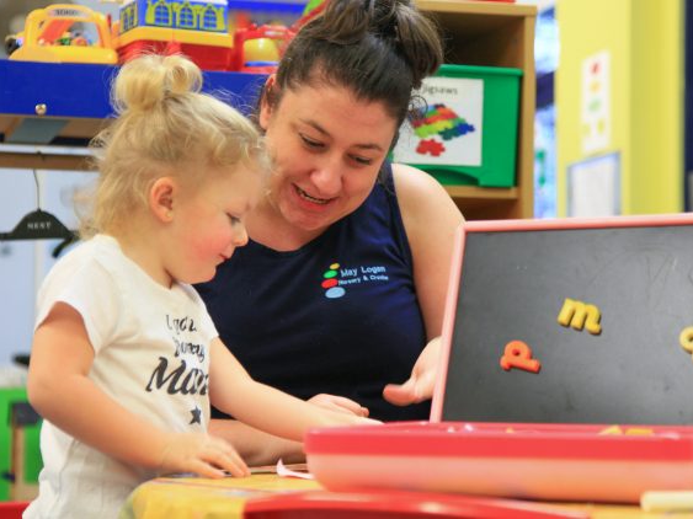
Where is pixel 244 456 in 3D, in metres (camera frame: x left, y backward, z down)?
(0.11, -1.27, 0.21)

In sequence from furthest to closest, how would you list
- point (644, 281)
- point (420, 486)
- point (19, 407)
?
point (19, 407) → point (644, 281) → point (420, 486)

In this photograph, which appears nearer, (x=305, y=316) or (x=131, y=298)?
(x=131, y=298)

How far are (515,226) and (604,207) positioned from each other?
135 inches

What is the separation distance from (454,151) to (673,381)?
130 cm

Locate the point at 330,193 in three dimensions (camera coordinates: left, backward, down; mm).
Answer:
(19, -1368, -76)

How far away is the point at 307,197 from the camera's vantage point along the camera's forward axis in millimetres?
1399

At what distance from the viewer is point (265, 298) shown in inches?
58.2

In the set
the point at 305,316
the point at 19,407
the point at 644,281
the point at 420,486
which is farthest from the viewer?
the point at 19,407

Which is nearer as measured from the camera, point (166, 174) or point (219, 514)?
point (219, 514)

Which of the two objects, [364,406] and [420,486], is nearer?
[420,486]

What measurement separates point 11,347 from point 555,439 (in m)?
4.42

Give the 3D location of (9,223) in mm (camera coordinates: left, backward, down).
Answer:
(1370, -4783, -148)

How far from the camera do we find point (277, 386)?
4.84 ft

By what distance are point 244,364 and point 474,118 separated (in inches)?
37.2

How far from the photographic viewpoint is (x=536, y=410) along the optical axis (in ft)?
3.33

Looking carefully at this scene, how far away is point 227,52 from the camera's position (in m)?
1.88

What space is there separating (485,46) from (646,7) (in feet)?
7.24

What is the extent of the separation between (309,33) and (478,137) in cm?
83

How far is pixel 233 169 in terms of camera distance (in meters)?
1.15

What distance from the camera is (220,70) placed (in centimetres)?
187

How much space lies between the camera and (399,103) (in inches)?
56.6

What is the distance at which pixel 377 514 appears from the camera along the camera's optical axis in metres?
0.60
